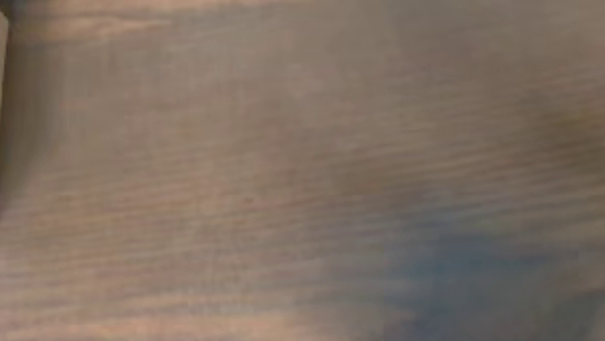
Would the spot at pixel (63, 33) be farther from the viewpoint than the spot at pixel (177, 212)?
Yes
Is the spot at pixel (47, 305) more distant from the camera than 8 inches?
Yes
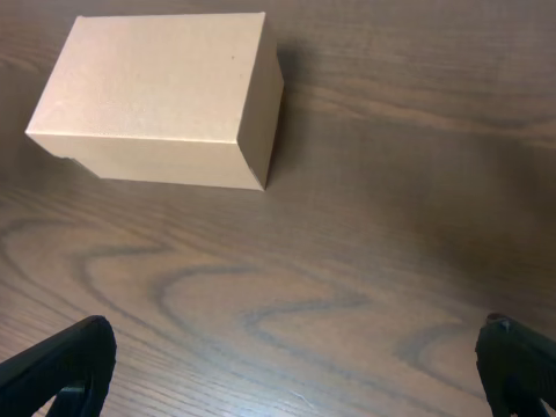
Would the spot at pixel (483, 116) be farther from the viewpoint than the spot at pixel (243, 82)?
Yes
Is the spot at pixel (402, 107) more distant from the camera than 8 inches?
Yes
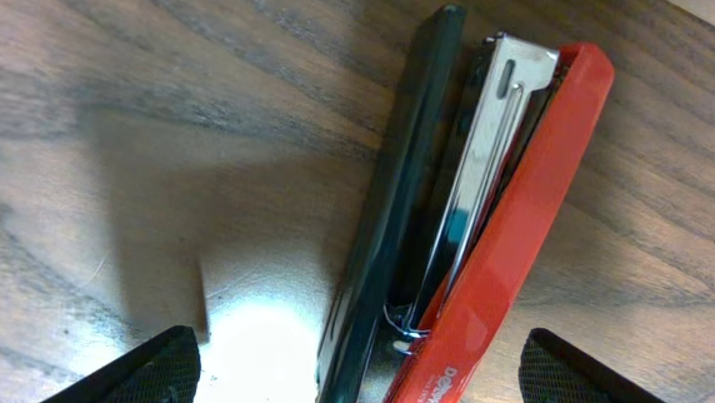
Is the spot at pixel (286, 5) more distant from the camera than 6.1 inches?
No
